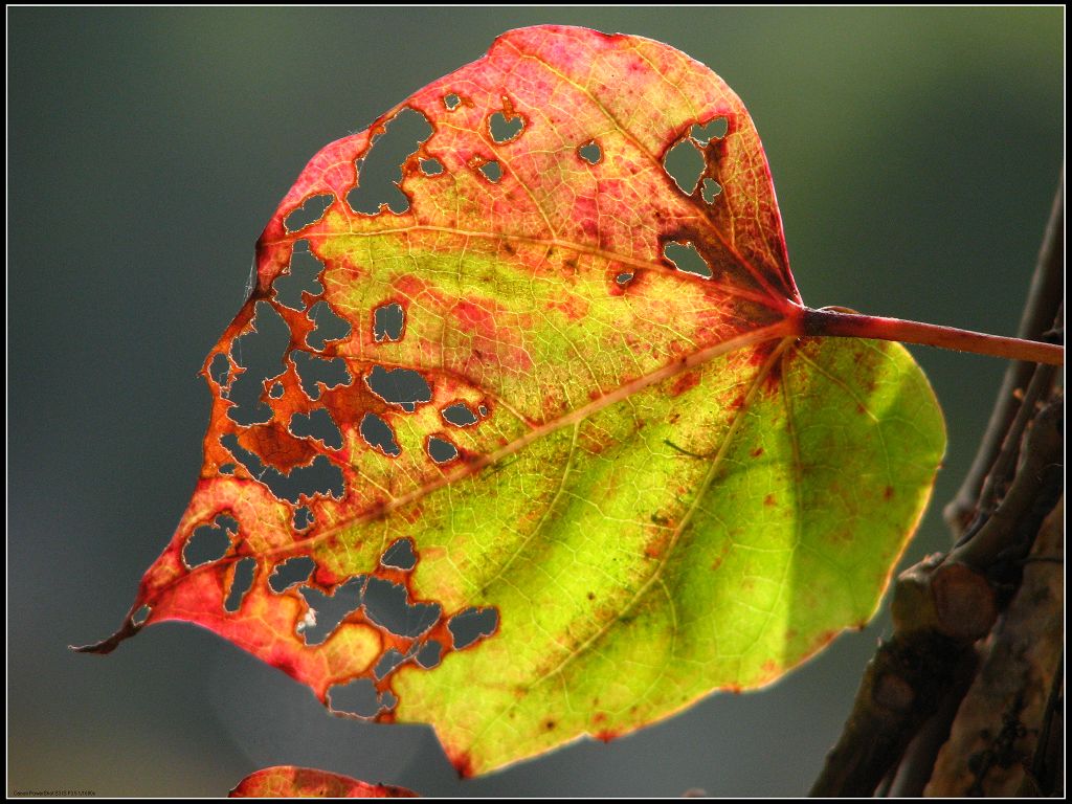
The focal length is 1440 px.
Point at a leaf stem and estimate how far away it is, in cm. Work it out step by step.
Pixel: (929, 336)
Endpoints: (804, 318), (1064, 355)
Span in pixels = sqrt((1064 - 804)^2 + (355 - 318)^2) = 263 px
Physical span ≈ 2.7 cm
Depth = focal length * physical span / span in pixels = 1440 * 2.7 / 263 = 14.8 cm
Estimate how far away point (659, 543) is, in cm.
15.9
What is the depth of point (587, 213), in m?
0.154
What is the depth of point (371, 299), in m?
0.153
